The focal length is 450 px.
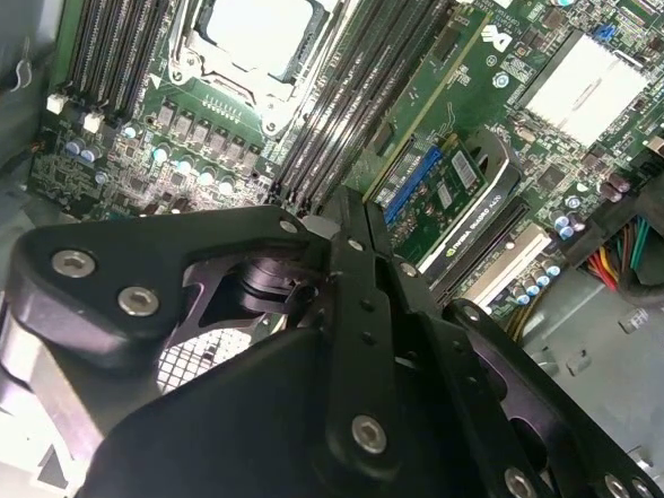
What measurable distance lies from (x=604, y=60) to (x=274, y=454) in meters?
0.24

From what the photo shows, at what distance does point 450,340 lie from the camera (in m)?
0.10

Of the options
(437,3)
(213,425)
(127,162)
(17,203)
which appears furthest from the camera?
(127,162)

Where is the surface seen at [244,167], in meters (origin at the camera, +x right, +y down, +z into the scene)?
(-0.052, -0.048, 0.263)

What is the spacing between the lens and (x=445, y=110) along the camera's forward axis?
240 millimetres

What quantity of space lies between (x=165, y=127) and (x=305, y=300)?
0.18m

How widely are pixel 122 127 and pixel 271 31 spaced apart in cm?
10.0

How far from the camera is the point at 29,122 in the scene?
9.62 inches

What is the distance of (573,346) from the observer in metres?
0.27

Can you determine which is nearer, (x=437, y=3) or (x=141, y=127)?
(x=437, y=3)

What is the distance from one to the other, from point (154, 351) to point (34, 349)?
0.062 ft

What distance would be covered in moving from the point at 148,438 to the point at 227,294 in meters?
0.05

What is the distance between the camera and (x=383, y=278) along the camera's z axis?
13.5cm

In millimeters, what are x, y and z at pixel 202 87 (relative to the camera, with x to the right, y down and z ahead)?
(-70, -87, 238)

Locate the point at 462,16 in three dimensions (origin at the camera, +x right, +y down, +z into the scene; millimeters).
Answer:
(63, -113, 214)

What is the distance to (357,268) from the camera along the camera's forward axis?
120 millimetres

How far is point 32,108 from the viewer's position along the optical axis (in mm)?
242

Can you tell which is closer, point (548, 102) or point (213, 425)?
point (213, 425)

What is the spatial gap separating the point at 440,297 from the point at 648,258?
0.383 feet

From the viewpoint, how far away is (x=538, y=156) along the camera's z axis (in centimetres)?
25.2

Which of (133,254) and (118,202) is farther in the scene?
(118,202)

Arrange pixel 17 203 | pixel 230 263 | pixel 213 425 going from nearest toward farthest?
pixel 213 425
pixel 230 263
pixel 17 203

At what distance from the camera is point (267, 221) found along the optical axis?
11.8 cm
